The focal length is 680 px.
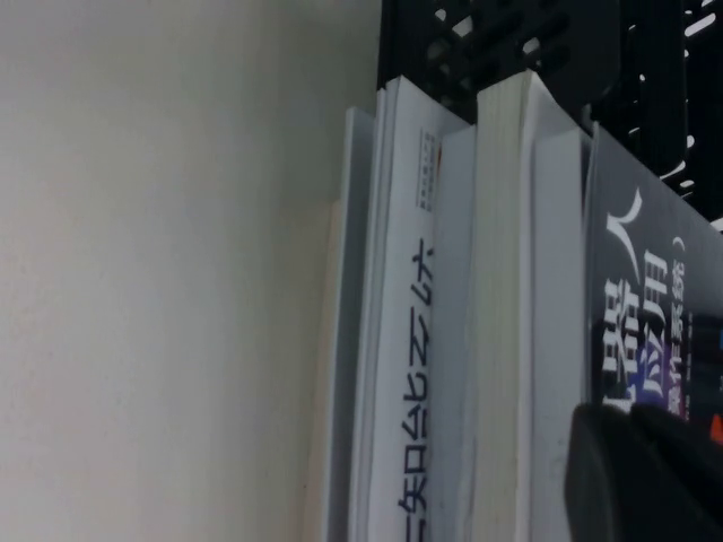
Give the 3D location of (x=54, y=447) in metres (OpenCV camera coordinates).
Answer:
(-0.086, 0.048, 0.196)

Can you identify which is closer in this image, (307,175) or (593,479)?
(593,479)

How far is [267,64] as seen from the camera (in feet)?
0.93

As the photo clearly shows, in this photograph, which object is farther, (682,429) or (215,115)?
(215,115)

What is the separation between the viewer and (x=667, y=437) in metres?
0.10

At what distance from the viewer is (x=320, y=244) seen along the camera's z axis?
0.29 metres

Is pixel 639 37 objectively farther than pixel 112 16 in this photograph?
Yes

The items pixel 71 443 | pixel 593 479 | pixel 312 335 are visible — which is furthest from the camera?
pixel 312 335

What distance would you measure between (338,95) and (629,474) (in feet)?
0.84

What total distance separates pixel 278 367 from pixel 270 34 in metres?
0.14

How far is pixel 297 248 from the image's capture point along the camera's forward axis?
0.28 metres

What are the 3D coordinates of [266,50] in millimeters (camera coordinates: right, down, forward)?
(-38, -95, 282)

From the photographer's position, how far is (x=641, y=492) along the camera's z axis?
81 mm

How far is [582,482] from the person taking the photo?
0.341 feet

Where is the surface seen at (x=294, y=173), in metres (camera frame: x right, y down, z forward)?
(-0.026, -0.045, 0.284)

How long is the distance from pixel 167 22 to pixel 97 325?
0.11 m

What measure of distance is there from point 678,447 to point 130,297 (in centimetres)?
17.3

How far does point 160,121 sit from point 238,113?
38 millimetres

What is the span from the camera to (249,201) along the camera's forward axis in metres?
0.27

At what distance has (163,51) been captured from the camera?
242 mm

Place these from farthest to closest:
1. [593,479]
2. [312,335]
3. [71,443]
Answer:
1. [312,335]
2. [71,443]
3. [593,479]

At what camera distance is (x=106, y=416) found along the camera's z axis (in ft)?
0.68

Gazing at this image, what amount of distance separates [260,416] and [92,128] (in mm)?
117
